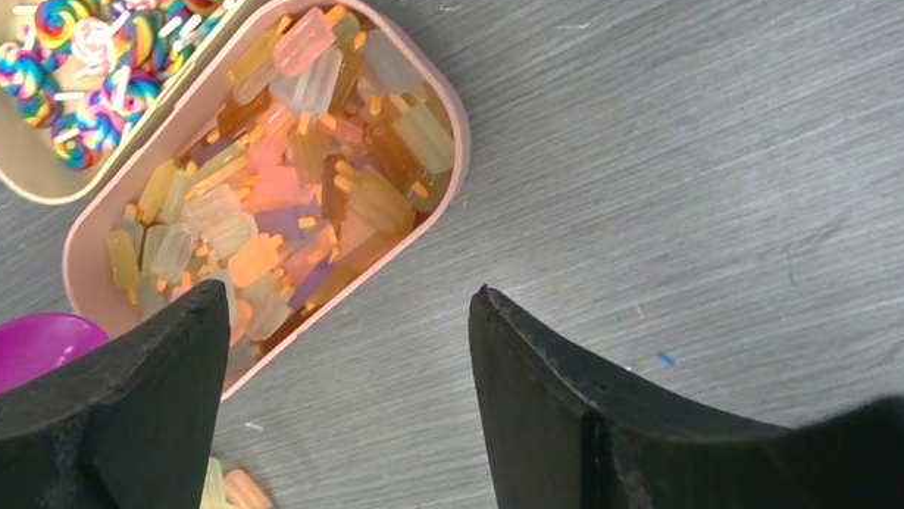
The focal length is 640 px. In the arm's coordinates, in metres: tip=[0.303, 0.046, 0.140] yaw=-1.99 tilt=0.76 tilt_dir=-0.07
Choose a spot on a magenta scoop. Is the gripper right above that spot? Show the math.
Magenta scoop: at (22, 347)
Where the gripper would land: (424, 233)
Gap right in the image ≈ -0.132 m
Gap up in the image ≈ -0.038 m
Image right, in the arm's axes = (cos(yaw), sin(yaw)) = (cos(-1.99), sin(-1.99)) = (-0.407, -0.913)
Image up, in the arm's axes = (-sin(yaw), cos(yaw)) = (0.913, -0.407)
Move = gap right × image right + gap up × image up = -0.132 × (-0.407, -0.913) + (-0.038) × (0.913, -0.407) = (0.019, 0.136) m
Target = tip + move = (0.303, 0.046) + (0.019, 0.136) = (0.322, 0.182) m
Distance to move = √(0.019² + 0.136²) = 0.137 m
Lined up (within 0.02 m)? 0.137 ≥ 0.02, so no
